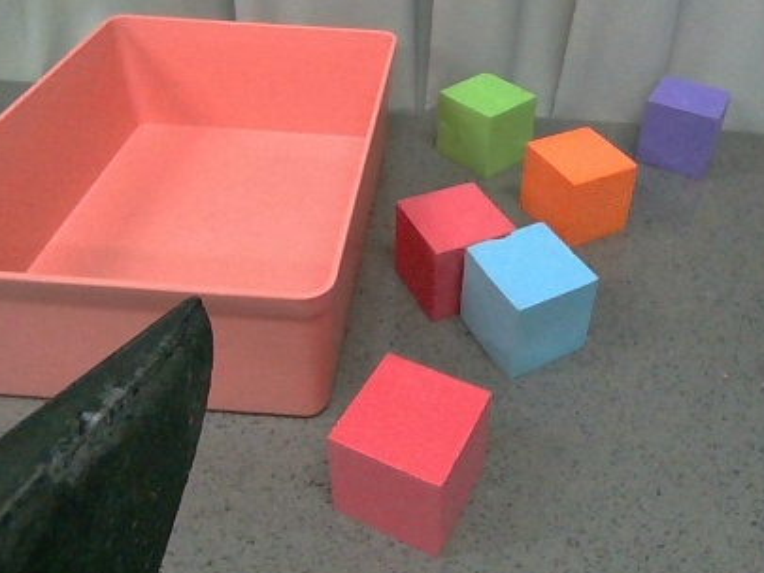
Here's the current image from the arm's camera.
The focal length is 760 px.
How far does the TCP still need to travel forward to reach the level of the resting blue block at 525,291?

10.3 inches in the pointing direction.

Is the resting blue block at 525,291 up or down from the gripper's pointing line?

Shift down.

